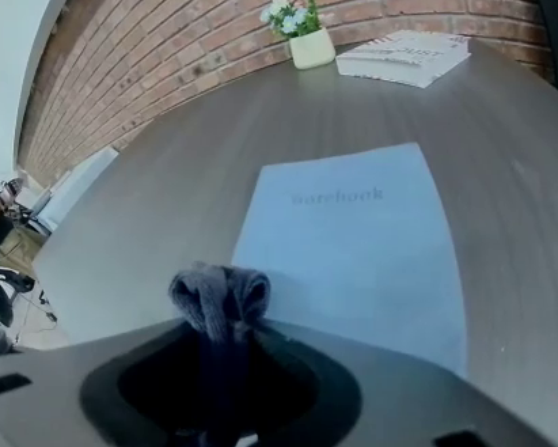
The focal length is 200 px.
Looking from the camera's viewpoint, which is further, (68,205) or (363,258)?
(68,205)

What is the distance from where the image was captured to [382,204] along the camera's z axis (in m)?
0.150

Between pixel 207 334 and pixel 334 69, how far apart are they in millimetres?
498

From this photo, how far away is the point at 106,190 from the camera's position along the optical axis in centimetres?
40.0

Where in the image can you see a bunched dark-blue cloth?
[219, 292]

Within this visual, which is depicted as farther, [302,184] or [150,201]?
[150,201]

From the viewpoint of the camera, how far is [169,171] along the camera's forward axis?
32.2 cm

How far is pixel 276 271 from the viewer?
14.4 cm

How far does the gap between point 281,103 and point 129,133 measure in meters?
1.011

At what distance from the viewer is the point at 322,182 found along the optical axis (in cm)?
18.1

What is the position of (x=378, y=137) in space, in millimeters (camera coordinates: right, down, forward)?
(109, -89, 211)

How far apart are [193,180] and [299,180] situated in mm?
165

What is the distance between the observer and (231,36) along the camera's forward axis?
48.8 cm

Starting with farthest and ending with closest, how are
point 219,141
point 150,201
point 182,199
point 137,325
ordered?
point 219,141 → point 150,201 → point 182,199 → point 137,325

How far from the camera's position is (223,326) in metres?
0.080

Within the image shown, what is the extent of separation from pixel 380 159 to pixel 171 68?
815 mm

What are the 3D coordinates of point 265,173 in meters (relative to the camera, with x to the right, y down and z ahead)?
(-0.013, -0.053, 0.214)

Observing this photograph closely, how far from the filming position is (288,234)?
6.30 inches
